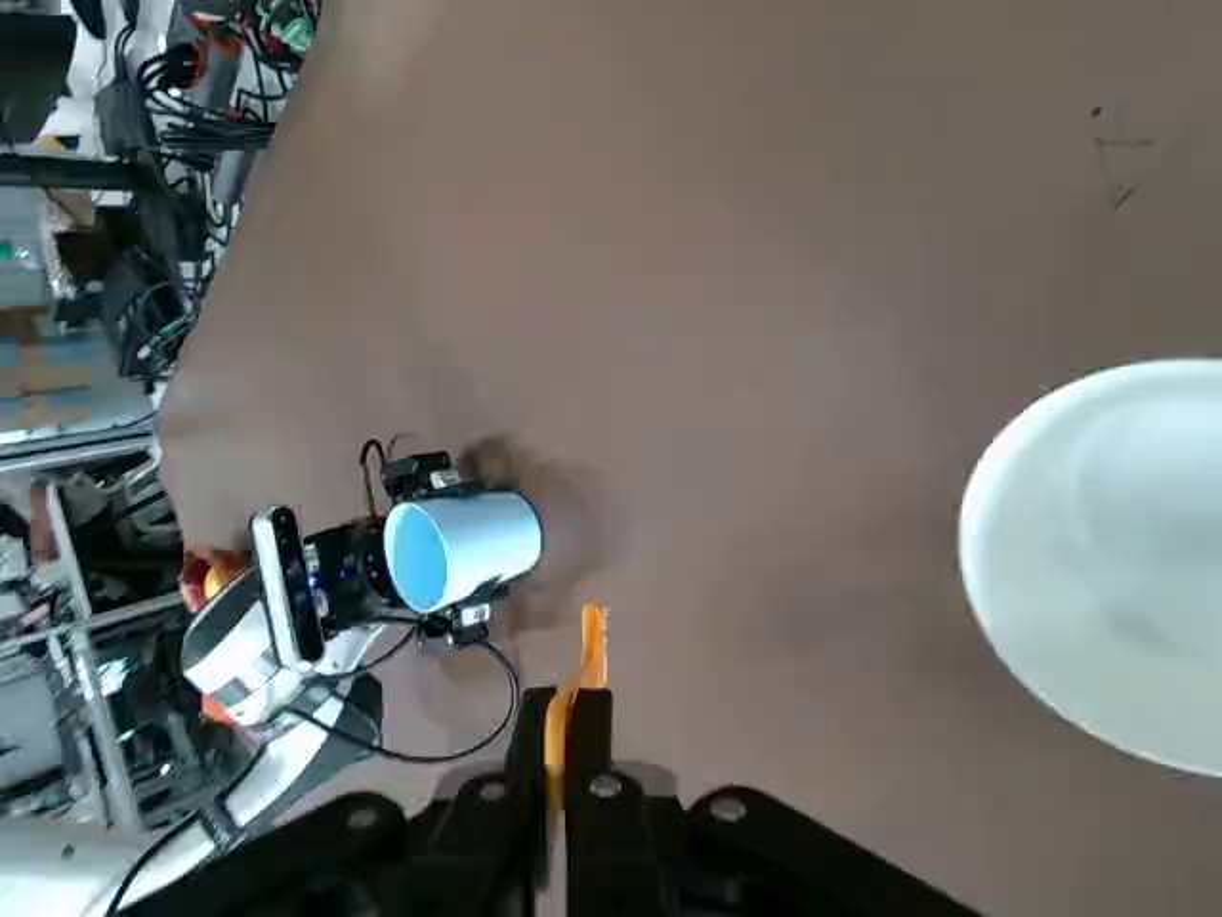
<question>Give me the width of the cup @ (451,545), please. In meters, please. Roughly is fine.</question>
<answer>0.06 meters</answer>
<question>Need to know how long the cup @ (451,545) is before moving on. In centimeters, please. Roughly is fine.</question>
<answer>10 centimeters</answer>
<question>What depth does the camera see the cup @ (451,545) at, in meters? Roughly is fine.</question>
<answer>0.45 meters</answer>
